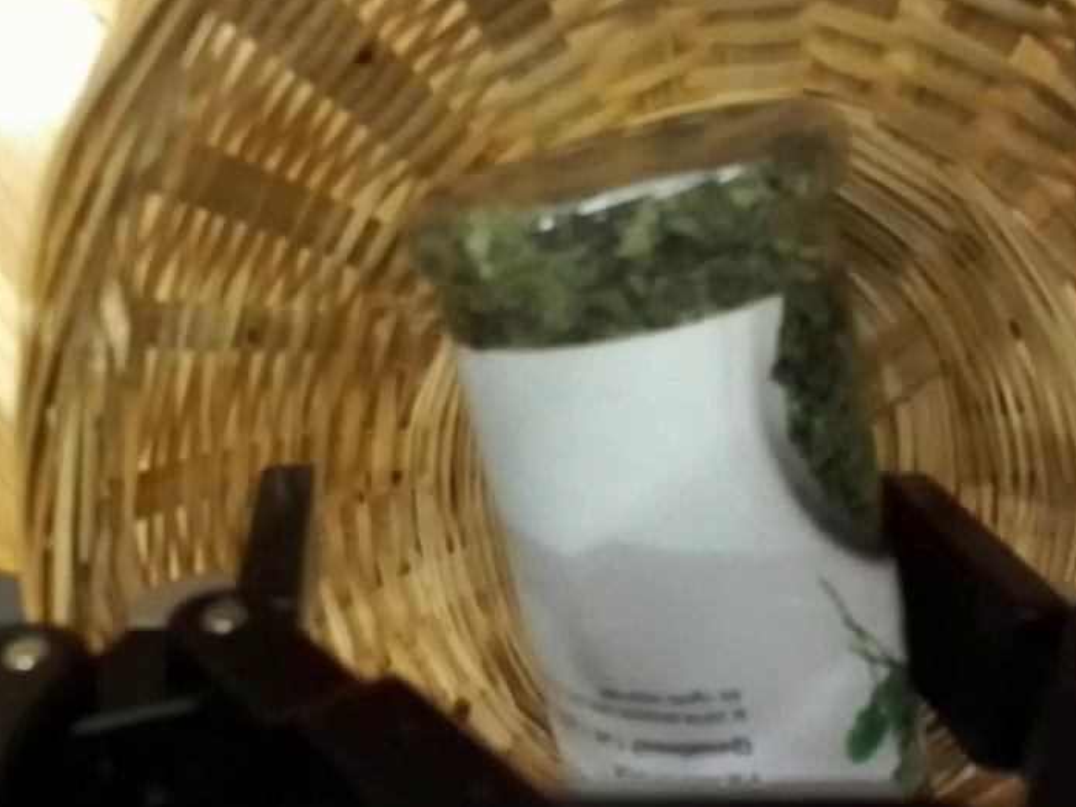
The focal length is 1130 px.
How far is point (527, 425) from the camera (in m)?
0.132
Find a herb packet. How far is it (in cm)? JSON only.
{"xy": [662, 443], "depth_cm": 12.3}
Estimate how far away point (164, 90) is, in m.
0.120
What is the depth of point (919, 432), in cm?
17.1
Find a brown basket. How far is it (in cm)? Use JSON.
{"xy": [261, 229], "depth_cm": 14.2}
